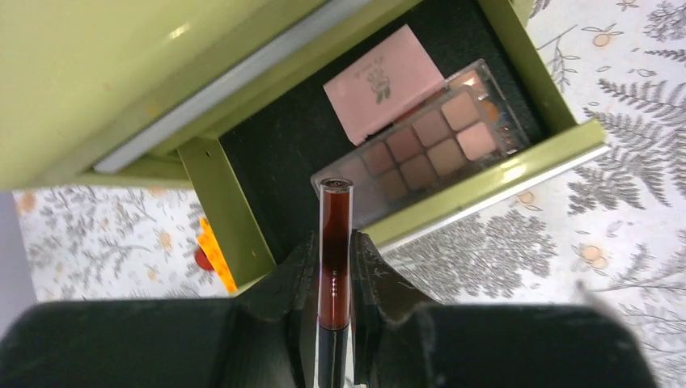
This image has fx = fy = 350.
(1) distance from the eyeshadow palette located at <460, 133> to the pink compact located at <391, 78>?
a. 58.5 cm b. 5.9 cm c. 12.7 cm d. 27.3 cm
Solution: b
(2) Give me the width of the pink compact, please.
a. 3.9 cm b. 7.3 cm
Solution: b
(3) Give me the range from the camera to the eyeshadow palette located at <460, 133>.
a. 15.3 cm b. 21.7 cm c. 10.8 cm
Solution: b
